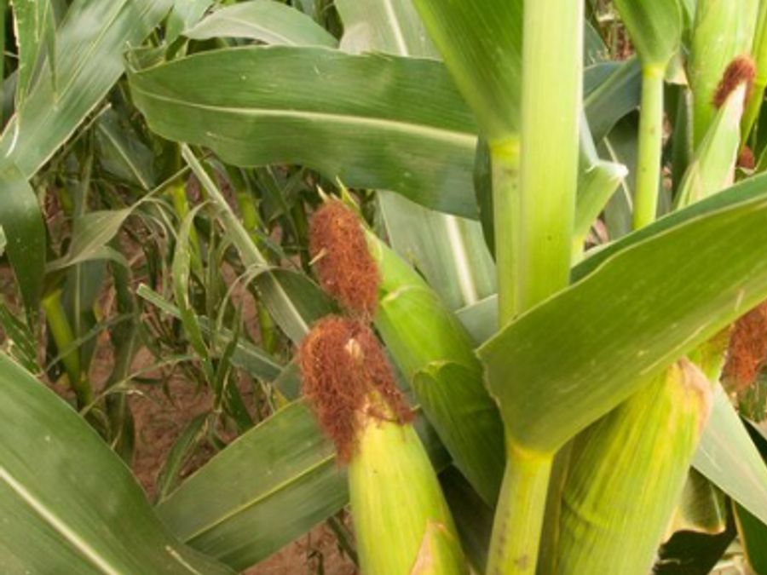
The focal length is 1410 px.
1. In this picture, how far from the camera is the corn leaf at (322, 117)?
approximately 111.7 centimeters
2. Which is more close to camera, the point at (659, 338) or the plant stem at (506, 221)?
the point at (659, 338)
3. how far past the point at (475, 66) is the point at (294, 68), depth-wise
approximately 23.8 centimeters
